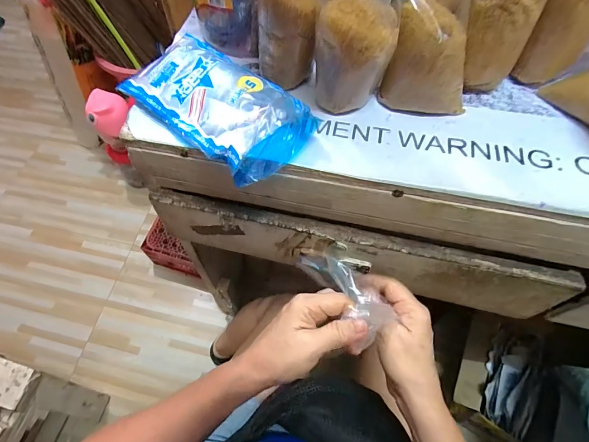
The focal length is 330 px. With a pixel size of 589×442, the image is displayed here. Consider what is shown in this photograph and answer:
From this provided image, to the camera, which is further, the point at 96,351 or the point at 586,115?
the point at 96,351

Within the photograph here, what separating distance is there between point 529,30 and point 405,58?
11.4 cm

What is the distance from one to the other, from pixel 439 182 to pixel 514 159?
74mm

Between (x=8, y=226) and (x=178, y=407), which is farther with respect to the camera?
(x=8, y=226)

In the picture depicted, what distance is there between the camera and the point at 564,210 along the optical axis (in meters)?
0.299

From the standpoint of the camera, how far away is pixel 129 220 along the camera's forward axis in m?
1.099

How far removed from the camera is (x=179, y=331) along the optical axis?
955mm

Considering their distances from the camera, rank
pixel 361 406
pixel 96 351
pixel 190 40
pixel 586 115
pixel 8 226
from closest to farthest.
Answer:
pixel 586 115
pixel 190 40
pixel 361 406
pixel 96 351
pixel 8 226

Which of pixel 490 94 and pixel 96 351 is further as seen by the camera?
pixel 96 351

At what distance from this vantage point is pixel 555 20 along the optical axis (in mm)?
320

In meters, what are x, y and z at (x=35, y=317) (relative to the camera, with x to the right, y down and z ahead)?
(-0.793, 0.294, 0.926)

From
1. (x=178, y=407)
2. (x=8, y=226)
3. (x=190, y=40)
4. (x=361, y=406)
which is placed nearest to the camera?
(x=178, y=407)

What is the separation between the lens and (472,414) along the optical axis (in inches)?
30.32

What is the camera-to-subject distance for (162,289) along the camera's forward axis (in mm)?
1016

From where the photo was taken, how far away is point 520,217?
1.023ft

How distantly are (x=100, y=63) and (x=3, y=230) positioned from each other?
0.672 m

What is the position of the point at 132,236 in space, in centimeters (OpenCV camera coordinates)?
(-56.1, 5.5, 108.0)

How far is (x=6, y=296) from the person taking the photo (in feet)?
3.294

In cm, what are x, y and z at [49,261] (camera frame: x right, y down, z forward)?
(-85.9, 14.2, 106.6)

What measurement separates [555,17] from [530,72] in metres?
0.051

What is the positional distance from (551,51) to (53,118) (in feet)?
5.836

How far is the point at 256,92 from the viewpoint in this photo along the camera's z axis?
0.318m

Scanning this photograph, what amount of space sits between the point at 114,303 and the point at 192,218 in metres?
0.771
